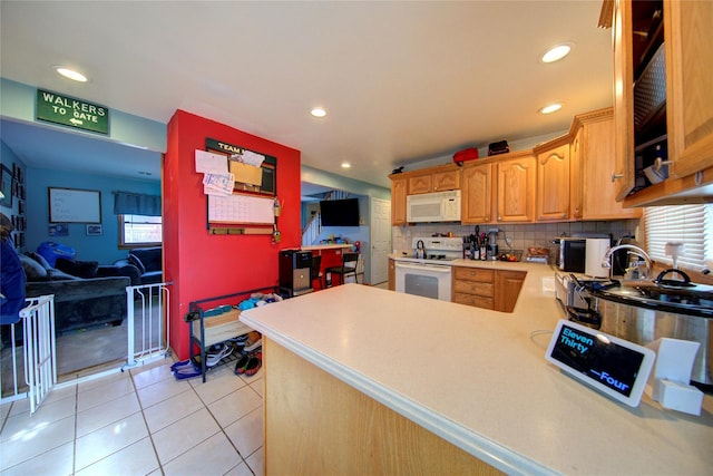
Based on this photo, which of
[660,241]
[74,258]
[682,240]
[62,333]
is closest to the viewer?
[682,240]

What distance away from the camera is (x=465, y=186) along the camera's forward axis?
3.11 metres

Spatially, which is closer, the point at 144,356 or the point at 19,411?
the point at 19,411

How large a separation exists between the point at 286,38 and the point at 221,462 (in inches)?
97.6

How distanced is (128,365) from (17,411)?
60 cm

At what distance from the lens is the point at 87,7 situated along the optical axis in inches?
47.5

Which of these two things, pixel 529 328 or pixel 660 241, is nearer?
pixel 529 328

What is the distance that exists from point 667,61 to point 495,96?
1.65m

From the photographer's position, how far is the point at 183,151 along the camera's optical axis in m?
2.19

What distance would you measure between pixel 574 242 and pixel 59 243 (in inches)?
305

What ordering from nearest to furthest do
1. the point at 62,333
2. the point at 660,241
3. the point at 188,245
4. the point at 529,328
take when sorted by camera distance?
the point at 529,328 → the point at 660,241 → the point at 188,245 → the point at 62,333

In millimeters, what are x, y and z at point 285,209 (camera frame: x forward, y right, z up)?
(3043, -907, 372)

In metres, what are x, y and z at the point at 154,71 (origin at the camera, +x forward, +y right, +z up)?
(1.67, -1.42, 1.17)

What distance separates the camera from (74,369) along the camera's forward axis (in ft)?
7.07

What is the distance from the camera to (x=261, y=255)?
2818 mm

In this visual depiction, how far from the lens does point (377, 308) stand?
1135 millimetres

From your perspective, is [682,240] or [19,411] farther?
[19,411]

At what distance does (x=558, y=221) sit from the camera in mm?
2500

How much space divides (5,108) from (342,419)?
306 centimetres

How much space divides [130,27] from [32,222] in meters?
5.38

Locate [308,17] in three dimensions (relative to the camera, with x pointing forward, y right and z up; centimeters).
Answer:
(127, -26, 118)

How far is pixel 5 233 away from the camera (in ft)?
5.70

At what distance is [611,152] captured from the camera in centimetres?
189
